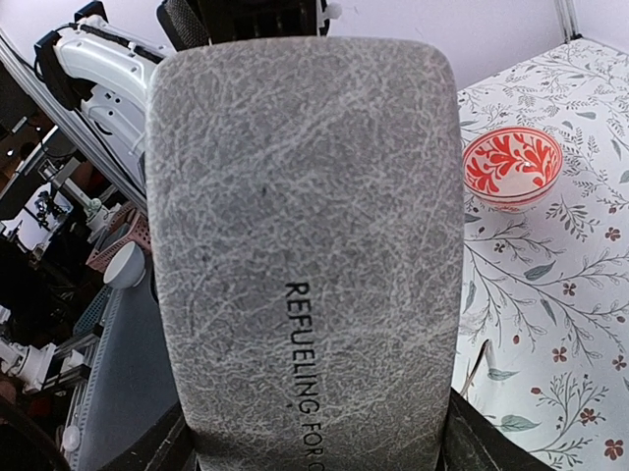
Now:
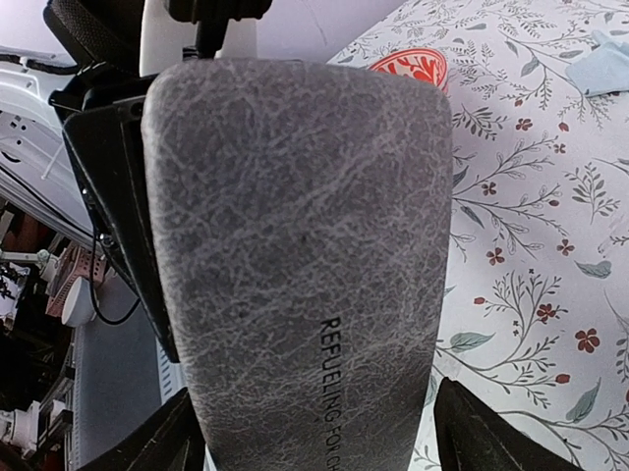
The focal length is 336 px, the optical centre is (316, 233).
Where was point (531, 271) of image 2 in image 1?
[585, 376]
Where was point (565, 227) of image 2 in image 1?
[624, 344]
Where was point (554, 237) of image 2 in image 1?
[613, 351]
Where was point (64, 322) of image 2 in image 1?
[106, 281]
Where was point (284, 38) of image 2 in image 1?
hidden
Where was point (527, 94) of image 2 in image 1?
[621, 203]
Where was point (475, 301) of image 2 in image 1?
[532, 390]
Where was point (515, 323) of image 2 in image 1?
[560, 418]
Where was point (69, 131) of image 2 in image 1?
moved
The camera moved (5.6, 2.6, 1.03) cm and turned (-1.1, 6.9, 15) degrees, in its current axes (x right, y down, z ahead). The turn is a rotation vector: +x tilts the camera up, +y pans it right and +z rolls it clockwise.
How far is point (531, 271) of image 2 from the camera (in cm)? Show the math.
Same point in image 1: (585, 376)
Lens distortion: too large to triangulate
Estimated depth ≈ 20.2 cm
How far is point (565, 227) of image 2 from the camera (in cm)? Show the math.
Same point in image 1: (624, 344)
Lens distortion: too large to triangulate
Estimated depth ≈ 19.8 cm
